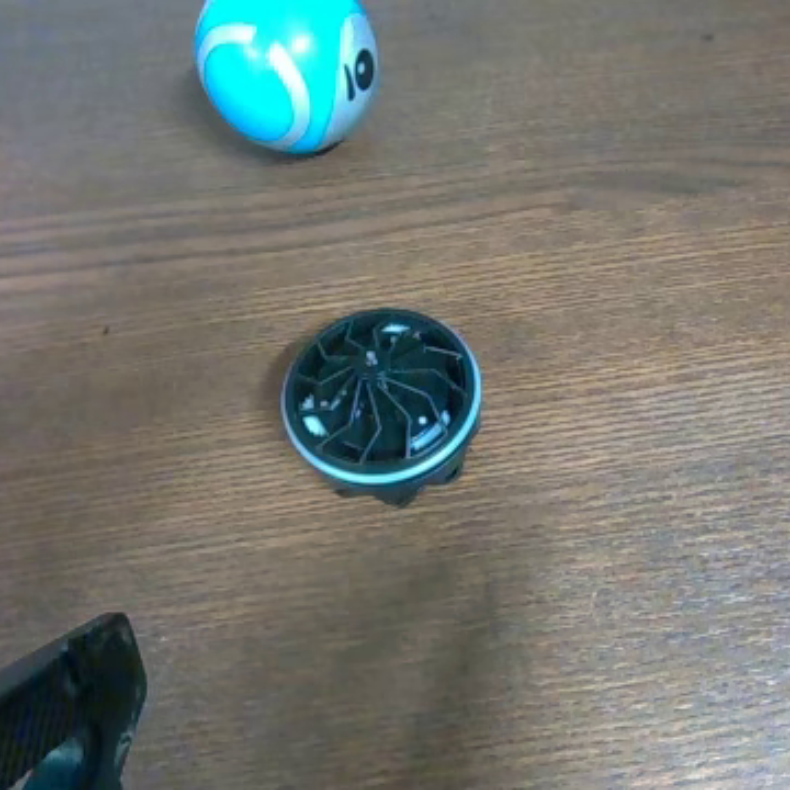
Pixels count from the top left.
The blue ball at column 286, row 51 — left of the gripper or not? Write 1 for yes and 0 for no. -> 1
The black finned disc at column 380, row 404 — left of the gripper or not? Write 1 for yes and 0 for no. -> 1
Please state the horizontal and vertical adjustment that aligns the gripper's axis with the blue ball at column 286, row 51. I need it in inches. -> Go 2.4 inches left and 3.0 inches up.
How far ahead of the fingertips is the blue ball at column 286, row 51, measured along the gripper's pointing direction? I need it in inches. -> 6.7 inches.
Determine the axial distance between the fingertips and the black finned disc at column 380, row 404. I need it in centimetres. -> Looks like 9.5 centimetres.
